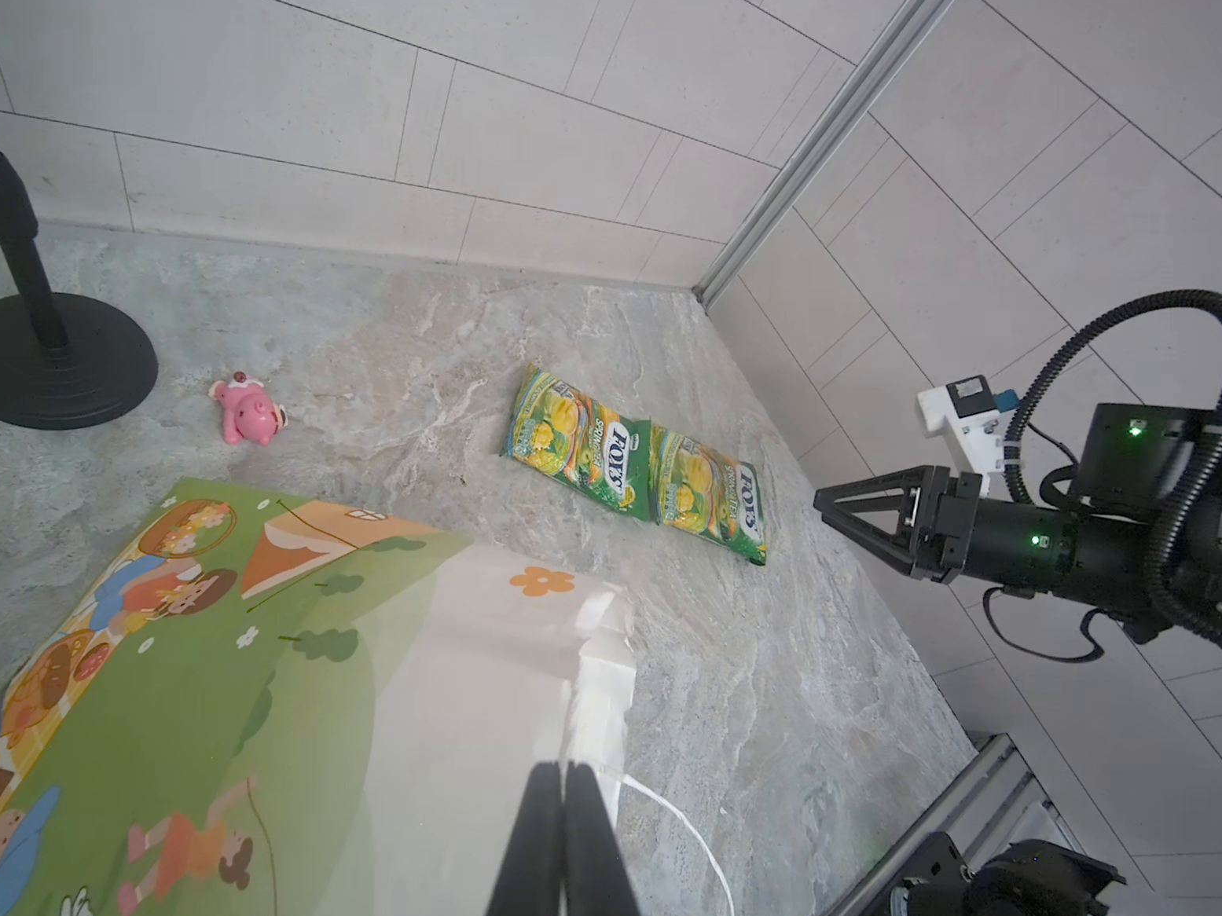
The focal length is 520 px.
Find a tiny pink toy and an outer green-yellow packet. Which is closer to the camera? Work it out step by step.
Tiny pink toy: at (255, 418), depth ≈ 41.8 cm
Outer green-yellow packet: at (574, 441), depth ≈ 56.8 cm
Compare the depths: 41.8 < 56.8
Closer: tiny pink toy
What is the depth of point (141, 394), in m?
0.40
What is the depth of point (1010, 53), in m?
0.58
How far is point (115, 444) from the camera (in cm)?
38.5
